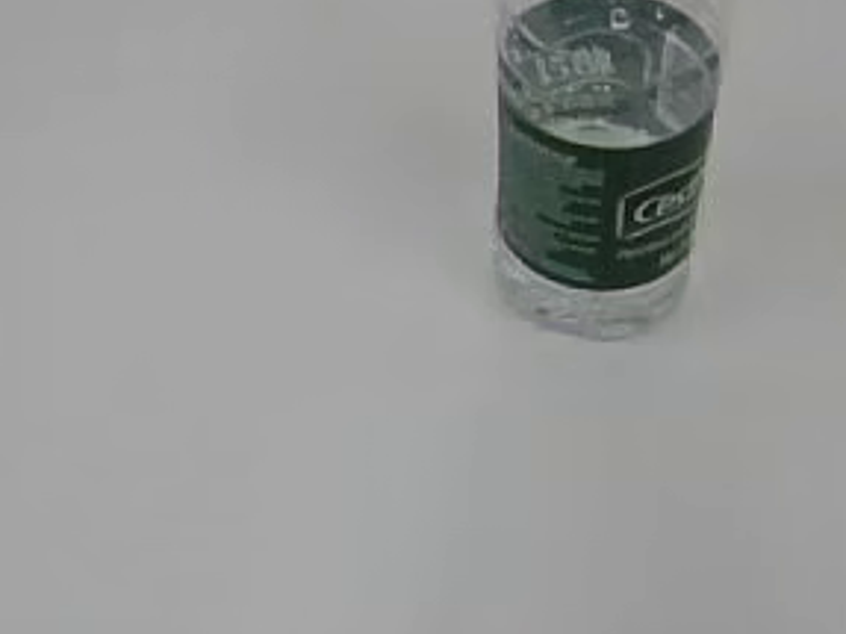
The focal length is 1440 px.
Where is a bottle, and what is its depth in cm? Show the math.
Location: (605, 131)
Opposite edges: (496, 94), (717, 94)
Apparent span = 717 - 496 = 221 px
Actual span ≈ 5.6 cm
Depth = focal length × actual span / apparent span = 1440 × 5.6 / 221 = 36.5 cm
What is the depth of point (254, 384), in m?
0.417
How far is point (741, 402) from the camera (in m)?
0.418
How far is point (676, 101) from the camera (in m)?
0.356
